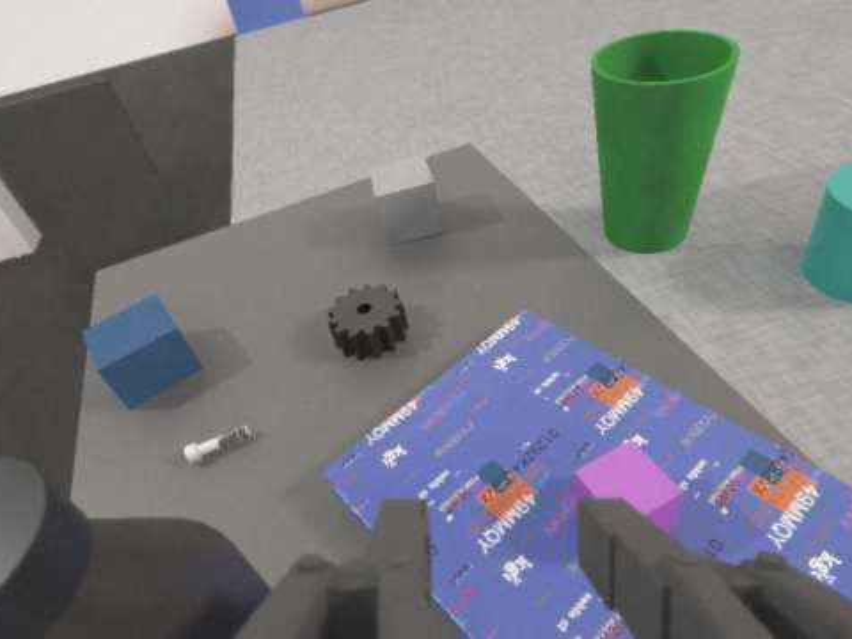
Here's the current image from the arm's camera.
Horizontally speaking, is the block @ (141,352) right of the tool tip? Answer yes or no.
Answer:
No
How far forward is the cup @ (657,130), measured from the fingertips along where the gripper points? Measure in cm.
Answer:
14.4
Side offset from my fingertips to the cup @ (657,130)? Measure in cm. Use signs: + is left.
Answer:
-9.7
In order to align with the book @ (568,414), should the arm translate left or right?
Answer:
right
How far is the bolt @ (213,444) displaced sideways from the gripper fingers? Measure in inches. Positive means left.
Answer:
+4.6
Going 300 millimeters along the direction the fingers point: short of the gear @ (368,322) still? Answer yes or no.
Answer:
No
